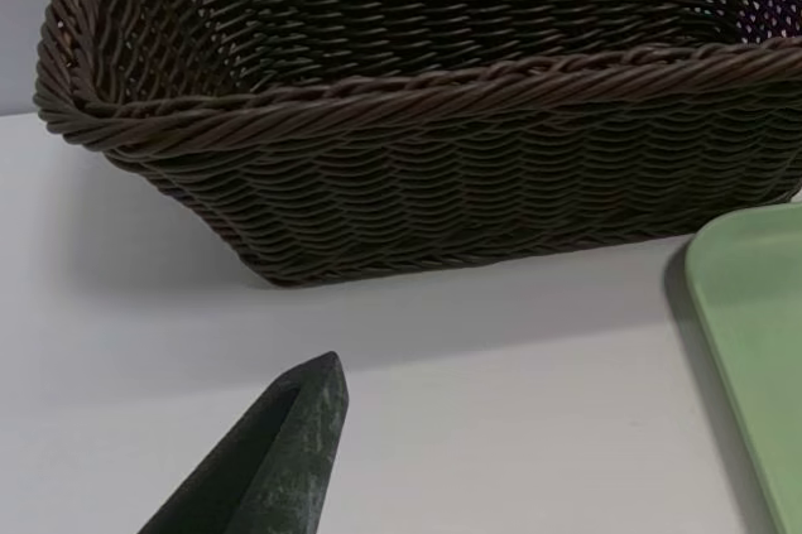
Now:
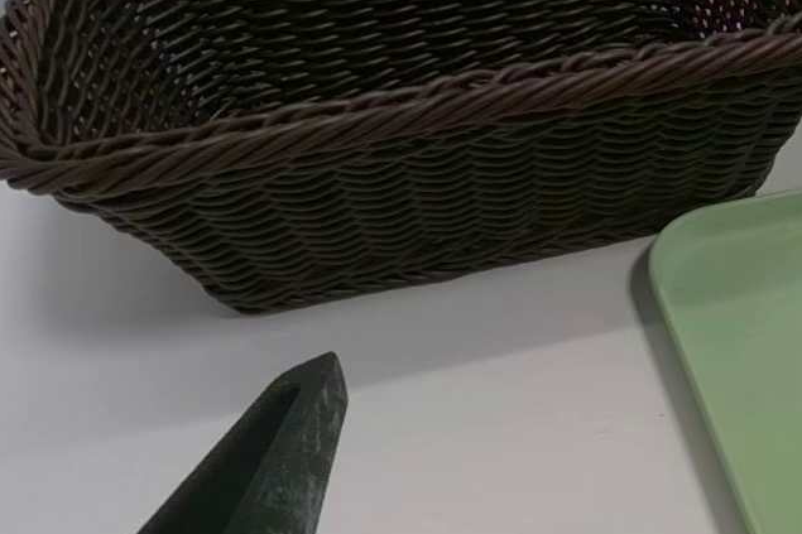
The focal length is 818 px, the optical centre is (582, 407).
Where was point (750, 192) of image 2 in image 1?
[787, 198]
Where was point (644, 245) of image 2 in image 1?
[680, 243]
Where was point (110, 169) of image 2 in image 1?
[167, 130]
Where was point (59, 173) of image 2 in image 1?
[117, 131]
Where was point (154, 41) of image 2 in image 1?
[202, 8]
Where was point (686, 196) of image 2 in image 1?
[725, 197]
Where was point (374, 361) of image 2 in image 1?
[403, 343]
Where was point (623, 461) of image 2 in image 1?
[652, 454]
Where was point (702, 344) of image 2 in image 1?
[735, 344]
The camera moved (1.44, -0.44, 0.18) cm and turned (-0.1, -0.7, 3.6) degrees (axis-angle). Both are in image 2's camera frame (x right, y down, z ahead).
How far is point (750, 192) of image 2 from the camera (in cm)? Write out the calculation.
Same point in image 1: (787, 198)
Lens distortion: small
Without the rotation = (787, 198) rotated by (0.1, 0.7, -3.6) degrees = (784, 183)
Shift in x = 784 - 750 = 34 px
Pixels from centre = 784 - 582 = 202 px
Depth = (focal length * move right - pixels from centre * move ahead) / shift = (818 * 1.44 - 202 * 0.18) / 34 = (1177.92 - 36.36) / 34 = 1141.56 / 34 = 33.6 cm
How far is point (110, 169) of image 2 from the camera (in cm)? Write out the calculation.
Same point in image 1: (167, 130)
Lens distortion: small
Without the rotation = (167, 130) rotated by (0.1, 0.7, -3.6) degrees = (163, 156)
Shift in x = 163 - 110 = 53 px
Pixels from centre = 163 - 582 = -419 px
Depth = (focal length * move right - pixels from centre * move ahead) / shift = (818 * 1.44 - (-419) * 0.18) / 53 = (1177.92 - (-75.42)) / 53 = 1253.34 / 53 = 23.6 cm
